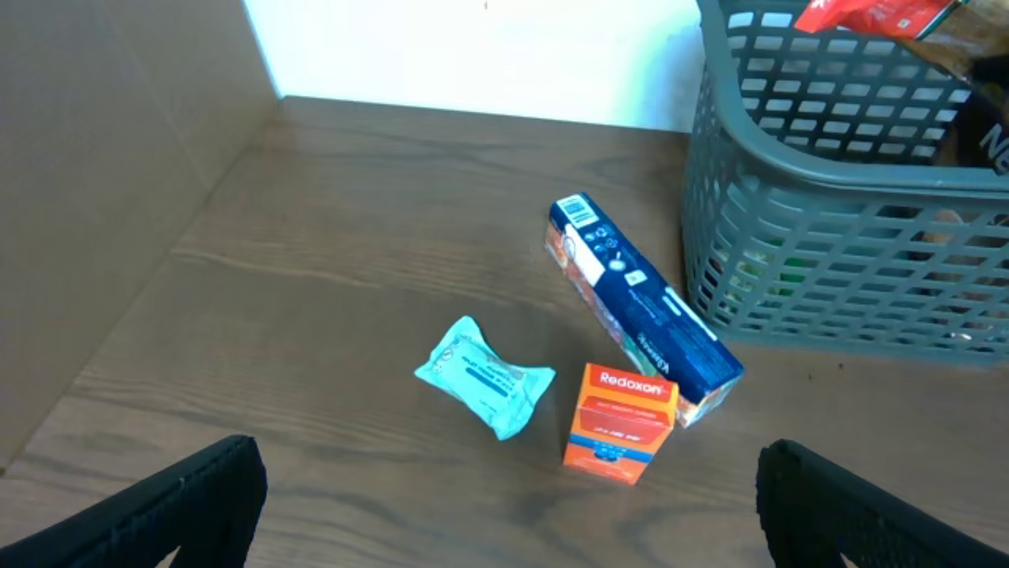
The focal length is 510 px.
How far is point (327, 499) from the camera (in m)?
0.47
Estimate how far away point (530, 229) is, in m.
0.66
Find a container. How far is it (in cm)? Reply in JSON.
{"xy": [853, 270], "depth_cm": 42.4}
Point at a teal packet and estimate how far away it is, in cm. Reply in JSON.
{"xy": [484, 374], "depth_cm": 49.4}
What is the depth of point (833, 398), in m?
0.51
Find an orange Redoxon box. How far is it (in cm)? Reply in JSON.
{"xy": [621, 418], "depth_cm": 36.5}
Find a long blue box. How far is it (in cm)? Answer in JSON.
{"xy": [645, 308], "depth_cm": 49.8}
